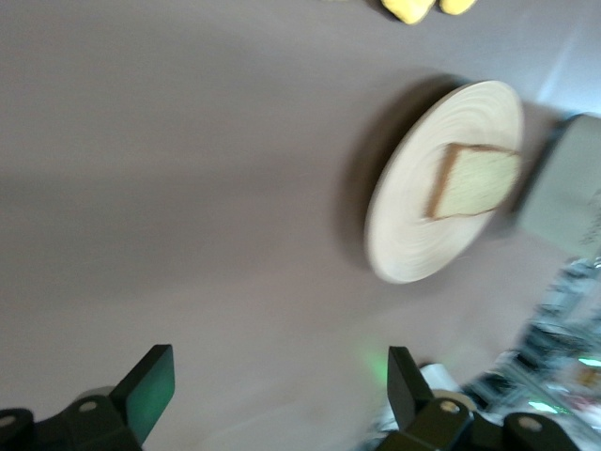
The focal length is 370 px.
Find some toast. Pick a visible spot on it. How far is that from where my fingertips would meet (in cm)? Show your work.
Where the fingertips would meet: at (280, 367), depth ~ 16.4 cm
Toast: at (474, 180), depth ~ 53.9 cm
Forward = object depth - fingertip depth = 53.9 - 16.4 = 37.5 cm
Right of the fingertips ~ 26.5 cm
Down from the fingertips ~ -13.5 cm
Straight-line distance = sqrt(forward**2 + right**2 + down**2) = sqrt(37.5**2 + 26.5**2 + (-13.5)**2) = 47.9 cm
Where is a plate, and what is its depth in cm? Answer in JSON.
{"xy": [413, 225], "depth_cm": 53.2}
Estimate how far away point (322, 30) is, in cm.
32.4
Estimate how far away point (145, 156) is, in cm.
29.1
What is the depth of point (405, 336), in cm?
75.9
